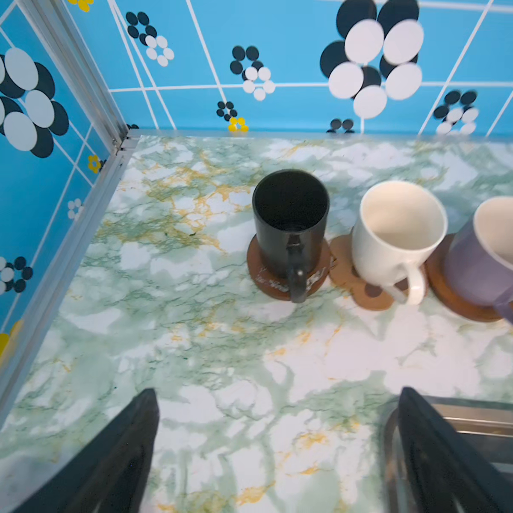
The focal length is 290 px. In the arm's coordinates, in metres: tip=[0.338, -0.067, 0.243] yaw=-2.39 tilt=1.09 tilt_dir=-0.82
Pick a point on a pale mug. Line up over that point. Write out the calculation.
Pale mug: at (399, 230)
Where the gripper would land: (273, 440)
Offset right in the image: about 0.151 m
Offset up in the image: about 0.193 m
Image right, in the arm's axes = (cos(yaw), sin(yaw)) = (cos(-2.39), sin(-2.39)) = (-0.731, -0.683)
Image up, in the arm's axes = (-sin(yaw), cos(yaw)) = (0.683, -0.731)
Move = offset right * image right + offset up * image up = 0.151 * (-0.731, -0.683) + 0.193 * (0.683, -0.731) = (0.021, -0.244) m
Target = tip + move = (0.338, -0.067) + (0.021, -0.244) = (0.359, -0.311) m
Distance to move = sqrt(0.021^2 + (-0.244)^2) = 0.245 m
Lined up to begin with (within 0.02 m)? 0.245 >= 0.02, so no
